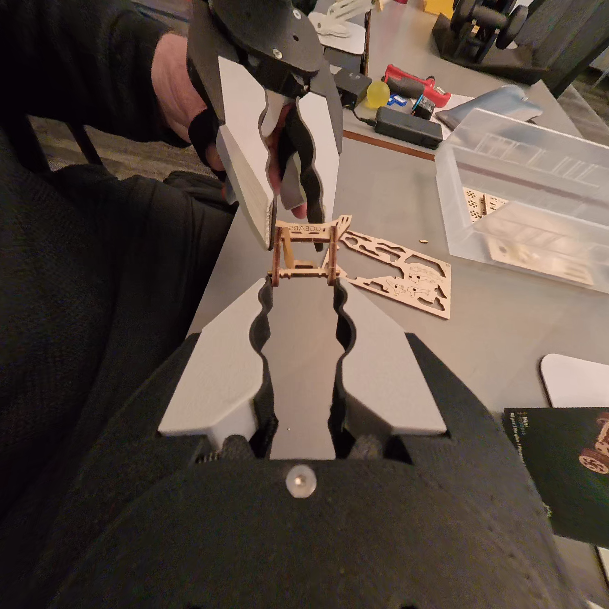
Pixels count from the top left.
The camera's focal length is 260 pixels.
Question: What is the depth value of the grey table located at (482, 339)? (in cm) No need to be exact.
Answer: 31 cm

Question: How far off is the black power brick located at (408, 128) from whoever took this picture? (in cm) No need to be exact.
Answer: 47 cm

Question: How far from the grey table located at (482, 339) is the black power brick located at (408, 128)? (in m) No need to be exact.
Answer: 0.40 m

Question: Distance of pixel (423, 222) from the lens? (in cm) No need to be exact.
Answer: 39 cm

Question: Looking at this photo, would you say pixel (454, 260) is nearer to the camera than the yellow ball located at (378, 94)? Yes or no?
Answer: yes

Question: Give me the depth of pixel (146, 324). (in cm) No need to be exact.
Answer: 24 cm

